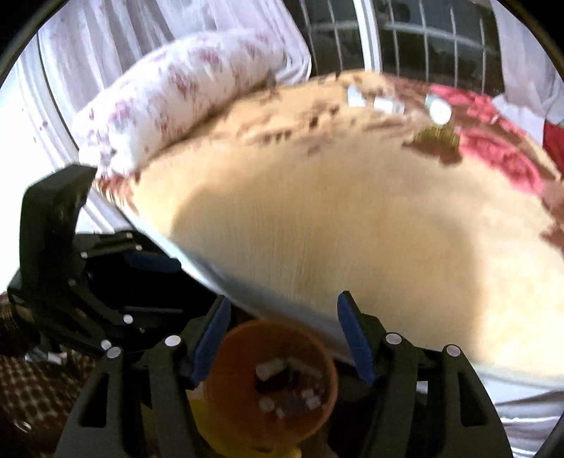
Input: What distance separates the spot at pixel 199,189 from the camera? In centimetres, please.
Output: 24.5 centimetres.
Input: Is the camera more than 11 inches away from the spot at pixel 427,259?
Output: No.
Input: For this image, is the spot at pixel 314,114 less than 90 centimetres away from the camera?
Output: Yes.
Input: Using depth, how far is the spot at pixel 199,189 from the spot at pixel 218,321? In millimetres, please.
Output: 198 millimetres.
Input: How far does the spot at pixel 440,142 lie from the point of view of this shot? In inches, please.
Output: 9.9 inches.
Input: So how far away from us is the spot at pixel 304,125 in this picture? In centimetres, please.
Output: 33.9 centimetres.
